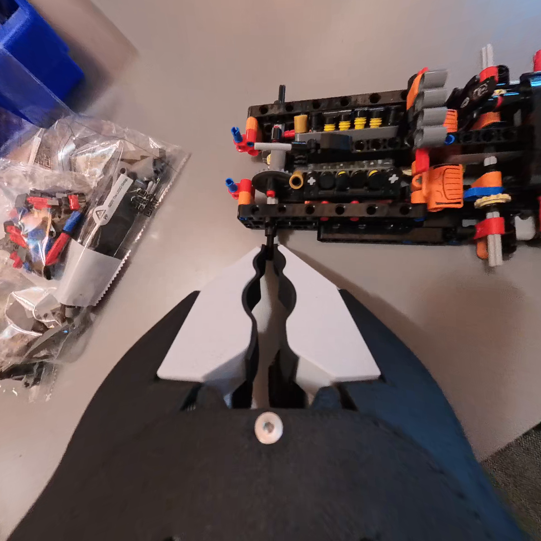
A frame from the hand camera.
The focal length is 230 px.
[request] What's the depth of the lego chassis located at (366, 172) in this frame?
a. 6 centimeters
b. 12 centimeters
[reply] b.
[request] For this image, is the table located at (336, 44) less than 40 centimeters away from the camera?
a. Yes
b. No
[reply] a.
[request] Report the depth value at the thin black pin located at (269, 237).
a. 14 centimeters
b. 8 centimeters
[reply] a.
[request] depth from camera for the spot at pixel (305, 195)
a. 13 centimeters
b. 6 centimeters
c. 9 centimeters
d. 4 centimeters
[reply] a.
